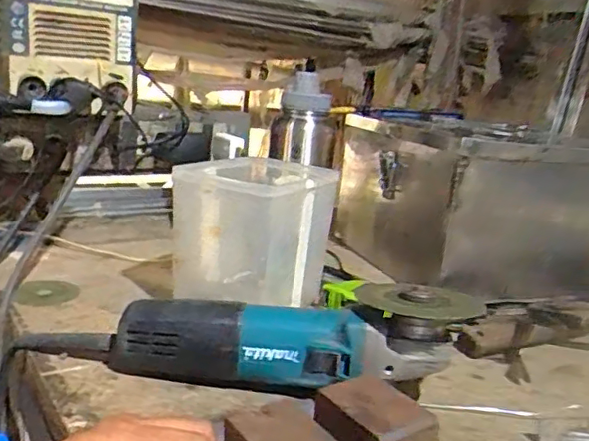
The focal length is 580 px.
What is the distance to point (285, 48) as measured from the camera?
147.9 cm

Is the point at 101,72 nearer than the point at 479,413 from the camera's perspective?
No

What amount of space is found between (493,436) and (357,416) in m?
0.17

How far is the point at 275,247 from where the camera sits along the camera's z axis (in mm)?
644

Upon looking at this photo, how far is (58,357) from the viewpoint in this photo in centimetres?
49.9

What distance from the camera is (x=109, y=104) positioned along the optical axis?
28.66 inches

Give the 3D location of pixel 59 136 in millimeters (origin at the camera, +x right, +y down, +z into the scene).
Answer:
(-323, -116, 798)

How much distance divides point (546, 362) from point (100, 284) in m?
0.49

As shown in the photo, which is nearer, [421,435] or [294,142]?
[421,435]

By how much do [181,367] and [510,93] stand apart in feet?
6.13

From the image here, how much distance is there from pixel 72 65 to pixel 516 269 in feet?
2.13

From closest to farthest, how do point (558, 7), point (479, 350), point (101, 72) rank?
point (479, 350) → point (101, 72) → point (558, 7)

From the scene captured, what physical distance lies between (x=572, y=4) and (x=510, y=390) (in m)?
1.78

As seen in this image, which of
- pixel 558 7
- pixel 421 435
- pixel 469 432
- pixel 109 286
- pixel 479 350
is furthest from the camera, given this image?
pixel 558 7

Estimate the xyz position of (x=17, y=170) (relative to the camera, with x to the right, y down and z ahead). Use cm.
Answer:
(-37.0, -6.7, 77.5)

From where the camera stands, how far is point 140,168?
0.88m

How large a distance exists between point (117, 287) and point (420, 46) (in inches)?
51.04

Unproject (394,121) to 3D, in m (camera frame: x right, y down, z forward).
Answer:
(0.142, -0.141, 0.824)

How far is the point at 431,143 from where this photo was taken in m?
0.74

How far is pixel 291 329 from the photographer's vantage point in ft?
1.52

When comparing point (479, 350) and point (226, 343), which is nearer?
point (226, 343)

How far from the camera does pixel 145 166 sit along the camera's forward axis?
0.89 m

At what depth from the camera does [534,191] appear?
77.4cm
